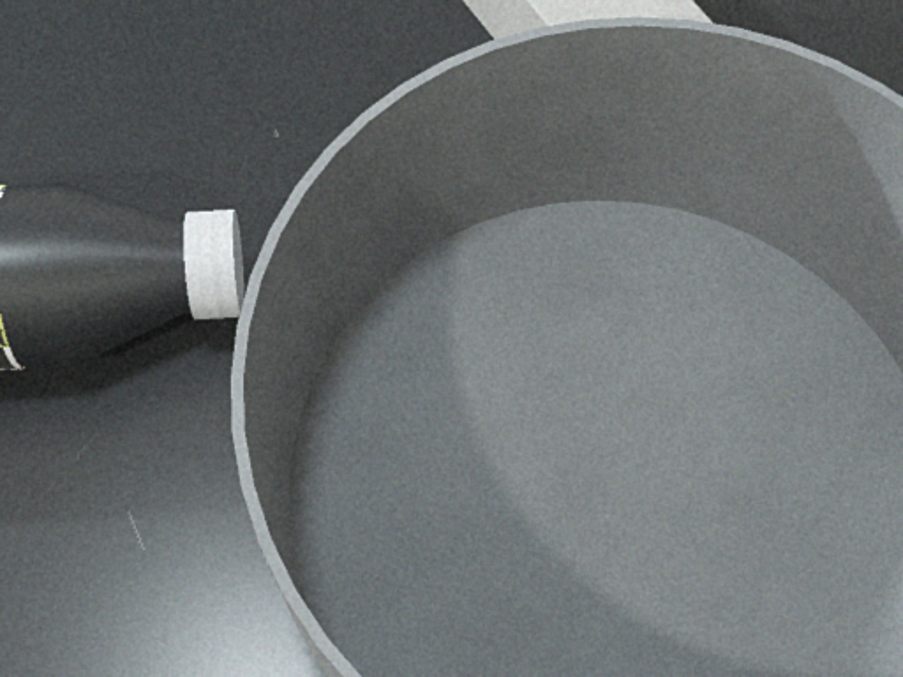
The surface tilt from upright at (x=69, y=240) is 67°.
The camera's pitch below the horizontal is 66°.
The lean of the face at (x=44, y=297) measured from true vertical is 50°.
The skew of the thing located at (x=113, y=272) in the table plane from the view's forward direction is 81°.
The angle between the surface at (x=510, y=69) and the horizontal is 89°.
